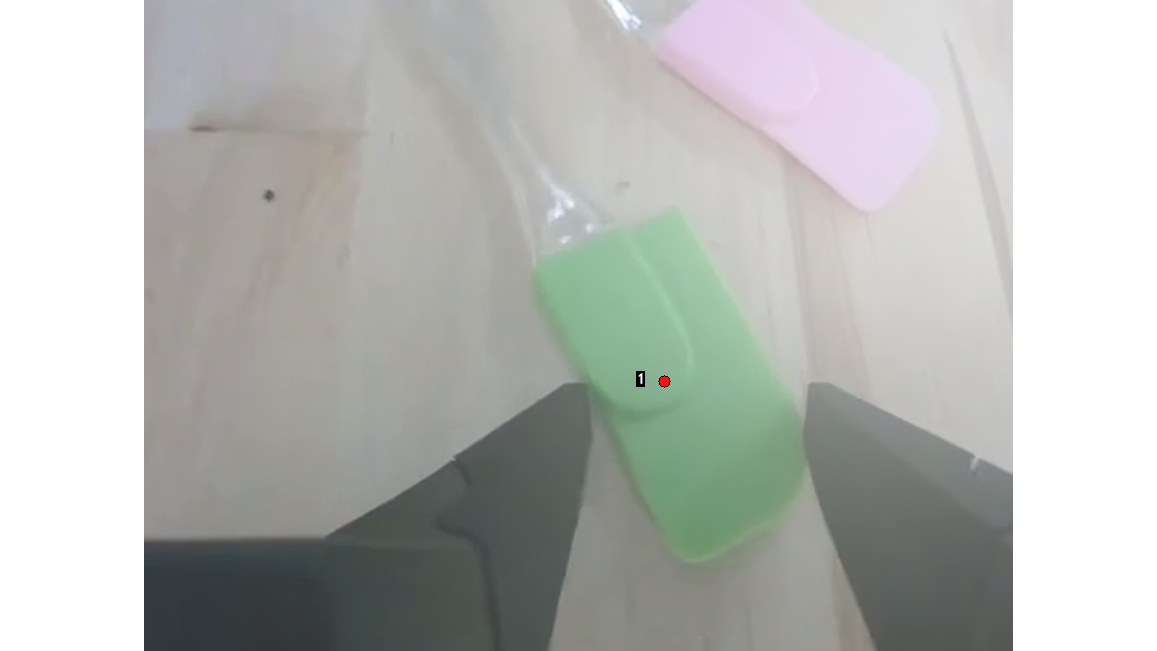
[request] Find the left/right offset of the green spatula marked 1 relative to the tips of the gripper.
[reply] Maybe 0.9 centimetres to the left.
